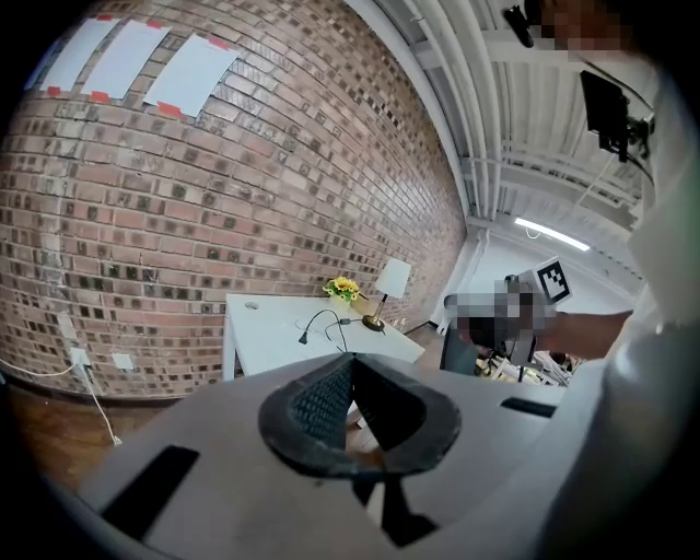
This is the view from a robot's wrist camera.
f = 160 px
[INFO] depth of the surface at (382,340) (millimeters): 752
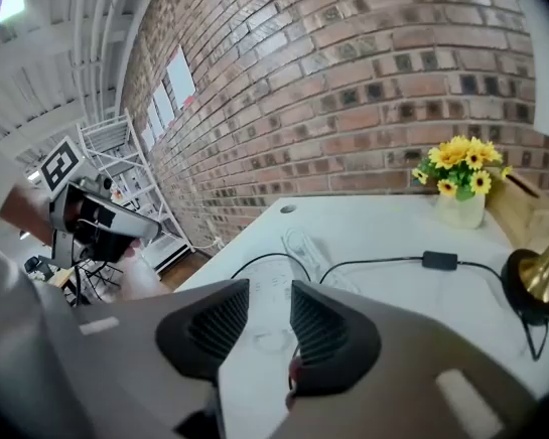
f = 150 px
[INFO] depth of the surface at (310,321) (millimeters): 89
